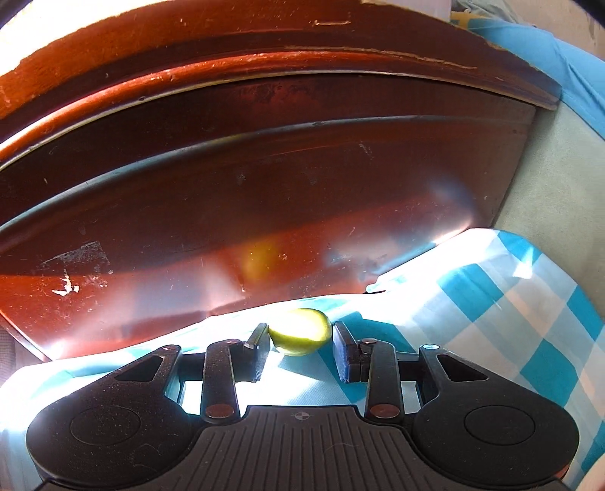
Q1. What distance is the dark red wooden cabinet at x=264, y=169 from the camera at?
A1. roughly 10.7cm

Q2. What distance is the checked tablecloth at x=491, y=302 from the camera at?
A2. roughly 19.5cm

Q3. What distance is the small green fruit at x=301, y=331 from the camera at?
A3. roughly 13.9cm

